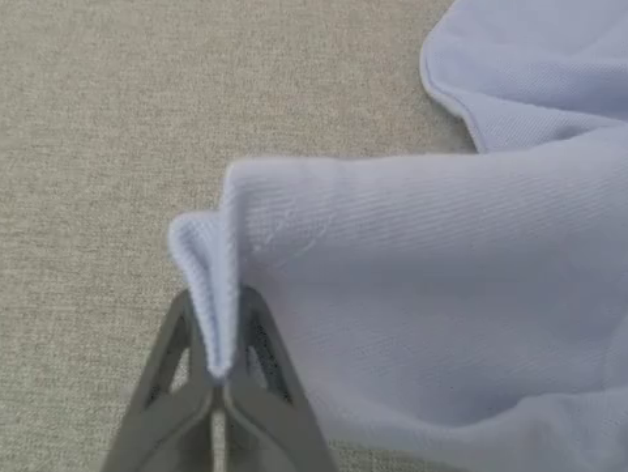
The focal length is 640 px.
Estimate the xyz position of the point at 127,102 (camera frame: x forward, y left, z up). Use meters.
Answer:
(0.250, 0.075, 0.053)

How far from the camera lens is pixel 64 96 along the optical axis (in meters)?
0.251

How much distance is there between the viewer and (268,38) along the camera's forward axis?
283 mm

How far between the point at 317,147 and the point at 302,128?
0.037ft

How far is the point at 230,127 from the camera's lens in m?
0.246

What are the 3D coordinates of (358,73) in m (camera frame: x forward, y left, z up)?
(0.271, -0.018, 0.068)

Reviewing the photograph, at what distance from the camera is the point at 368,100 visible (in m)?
0.261

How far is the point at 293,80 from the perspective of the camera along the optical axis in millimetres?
265

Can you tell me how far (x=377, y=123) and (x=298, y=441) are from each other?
194 millimetres

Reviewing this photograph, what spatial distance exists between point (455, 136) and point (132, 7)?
0.160 metres

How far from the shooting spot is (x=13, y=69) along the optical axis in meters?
0.258

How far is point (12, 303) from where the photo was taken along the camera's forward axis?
7.70 inches

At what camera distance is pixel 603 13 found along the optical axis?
0.287 metres

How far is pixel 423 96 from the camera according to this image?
26.5 centimetres

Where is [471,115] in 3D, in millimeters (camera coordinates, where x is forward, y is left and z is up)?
(240, -56, 44)
